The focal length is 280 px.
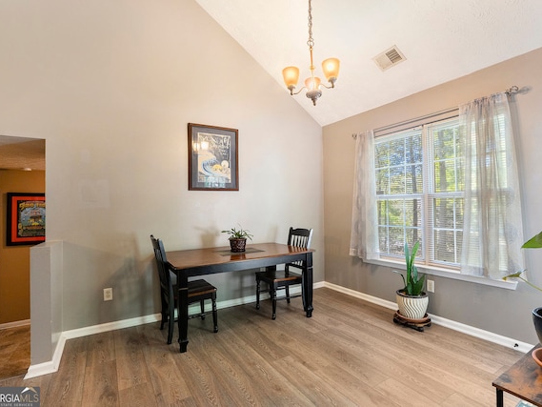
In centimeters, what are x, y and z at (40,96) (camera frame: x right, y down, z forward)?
(-217, -101, 279)

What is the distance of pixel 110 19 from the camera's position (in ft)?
10.1

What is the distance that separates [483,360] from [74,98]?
4.36 metres

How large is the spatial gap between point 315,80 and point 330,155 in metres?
2.01

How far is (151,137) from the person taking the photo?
3.22 meters

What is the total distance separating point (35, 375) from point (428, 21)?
4.33m

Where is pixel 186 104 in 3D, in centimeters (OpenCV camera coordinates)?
(-100, -118, 342)

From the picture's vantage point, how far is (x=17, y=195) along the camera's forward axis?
466cm

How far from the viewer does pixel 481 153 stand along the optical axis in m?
2.49

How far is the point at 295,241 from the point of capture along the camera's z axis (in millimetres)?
3711

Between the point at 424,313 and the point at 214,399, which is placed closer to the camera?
the point at 214,399

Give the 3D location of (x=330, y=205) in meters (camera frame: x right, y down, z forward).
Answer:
(0.92, 0.03, 4.34)

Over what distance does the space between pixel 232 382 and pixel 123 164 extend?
2.37 metres

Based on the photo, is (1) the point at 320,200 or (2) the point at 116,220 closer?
(2) the point at 116,220

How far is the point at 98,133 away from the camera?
2.98 m

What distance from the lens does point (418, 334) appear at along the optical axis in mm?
2700

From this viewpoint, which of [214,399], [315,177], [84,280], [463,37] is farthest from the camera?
[315,177]

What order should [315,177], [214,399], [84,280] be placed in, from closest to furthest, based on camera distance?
[214,399]
[84,280]
[315,177]

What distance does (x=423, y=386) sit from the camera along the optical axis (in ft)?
6.27

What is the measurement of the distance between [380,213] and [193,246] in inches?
93.3

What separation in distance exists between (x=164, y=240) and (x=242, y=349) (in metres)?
1.49

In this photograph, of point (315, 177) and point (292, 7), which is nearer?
point (292, 7)

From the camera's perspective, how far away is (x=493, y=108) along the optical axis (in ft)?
8.00
